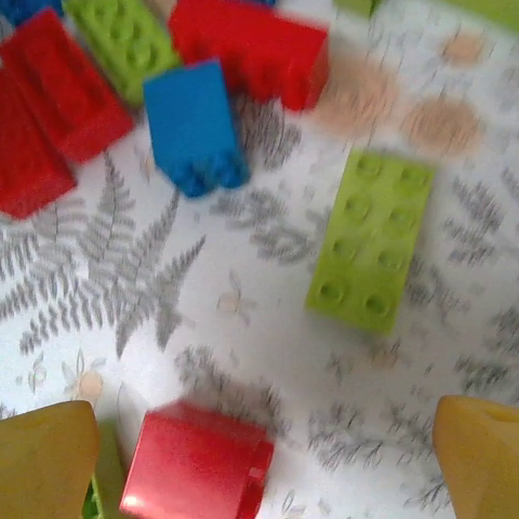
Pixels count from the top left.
If you start at the green brick at [359, 280] and move toward the red lego at [200, 462] in the picture, do you go down or up?
=> Down.
gripper needs to avoid the blue lego at [196, 145] — move left or right?
=> Right.
Tell me: left or right, which way does the red lego at [200, 462] have to move in this photo to be in line with the gripper?
=> Right.
Is the gripper to the right or left of the green brick at [359, 280] in the image?
=> Left.
Toward the red lego at [200, 462] in the image: is the blue lego at [196, 145] moved up or down?
=> Down.
